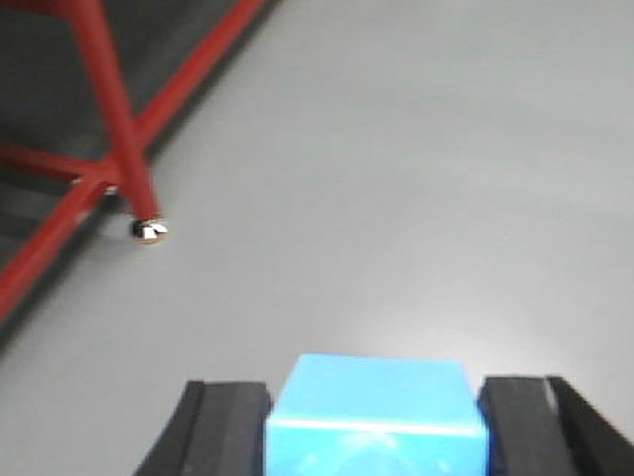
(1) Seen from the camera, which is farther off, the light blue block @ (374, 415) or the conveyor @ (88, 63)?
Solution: The conveyor.
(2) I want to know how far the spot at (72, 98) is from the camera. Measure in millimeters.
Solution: 2027 millimeters.
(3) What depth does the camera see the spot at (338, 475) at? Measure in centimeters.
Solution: 10.3 centimeters.
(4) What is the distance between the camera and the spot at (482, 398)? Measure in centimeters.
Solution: 11.6 centimeters.
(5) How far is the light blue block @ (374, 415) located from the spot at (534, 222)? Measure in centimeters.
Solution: 161.6 centimeters.
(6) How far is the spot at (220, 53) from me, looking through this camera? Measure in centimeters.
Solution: 194.2 centimeters.
